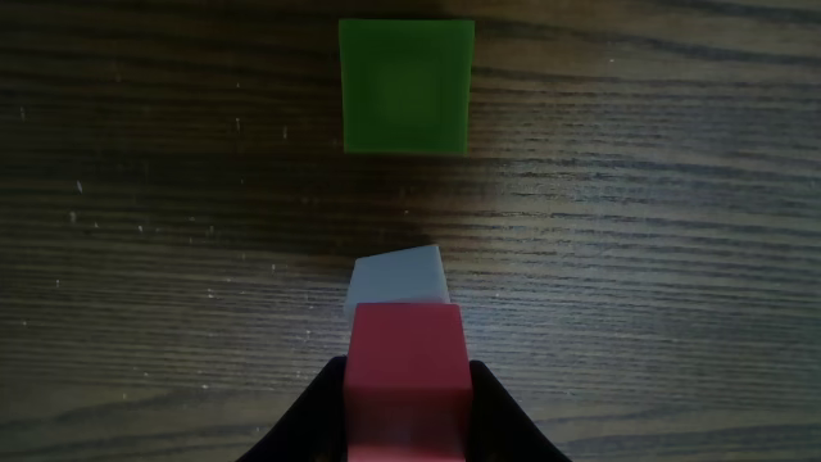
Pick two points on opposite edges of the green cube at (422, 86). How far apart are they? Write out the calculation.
Real span ~ 2.5 cm
Opposite edges: (343, 85), (469, 87)
Span in pixels = sqrt((469 - 343)**2 + (87 - 85)**2) = 126 px
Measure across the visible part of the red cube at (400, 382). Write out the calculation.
Real span ~ 2.4 cm
Opposite edges: (344, 382), (470, 382)
Span in pixels = 470 - 344 = 126 px
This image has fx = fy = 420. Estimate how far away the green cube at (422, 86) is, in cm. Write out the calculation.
Depth = focal length * real span / span in pixels = 420 * 2.5 / 126 = 8.3 cm
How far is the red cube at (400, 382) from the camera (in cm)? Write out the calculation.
Depth = focal length * real span / span in pixels = 420 * 2.4 / 126 = 8.0 cm
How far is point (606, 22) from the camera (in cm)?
9.9
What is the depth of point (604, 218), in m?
0.120
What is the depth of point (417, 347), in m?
0.089
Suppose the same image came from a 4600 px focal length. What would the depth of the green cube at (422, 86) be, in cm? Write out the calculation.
Depth = focal length * real span / span in pixels = 4600 * 2.5 / 126 = 91.3 cm
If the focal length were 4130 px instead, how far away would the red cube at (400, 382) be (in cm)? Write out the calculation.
Depth = focal length * real span / span in pixels = 4130 * 2.4 / 126 = 78.7 cm
